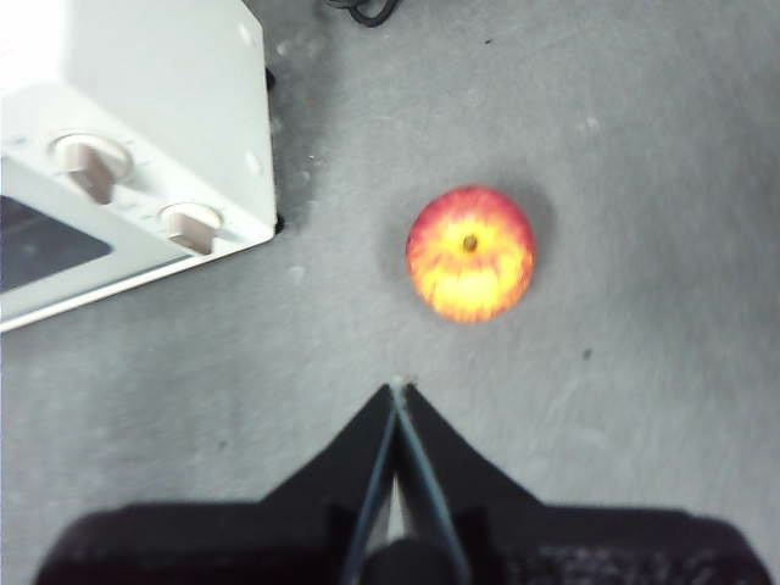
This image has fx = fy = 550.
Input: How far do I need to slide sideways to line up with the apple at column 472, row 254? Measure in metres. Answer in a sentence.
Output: Centering the tool tip on the apple at column 472, row 254 calls for a sideways translation of 0.040 m right.
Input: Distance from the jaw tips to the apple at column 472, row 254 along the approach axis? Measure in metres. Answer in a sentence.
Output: Depth-wise, along the approach, the apple at column 472, row 254 lies in front of the fingers by 0.168 m.
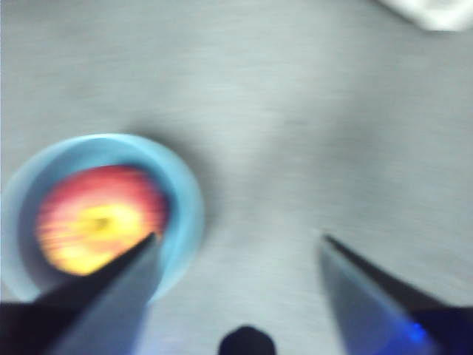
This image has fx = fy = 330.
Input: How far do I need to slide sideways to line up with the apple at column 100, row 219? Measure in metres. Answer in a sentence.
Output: Centering the tool tip on the apple at column 100, row 219 calls for a sideways translation of 0.091 m left.
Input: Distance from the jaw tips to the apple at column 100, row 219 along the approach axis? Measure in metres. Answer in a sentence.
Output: Depth-wise, along the approach, the apple at column 100, row 219 lies in front of the fingers by 0.077 m.
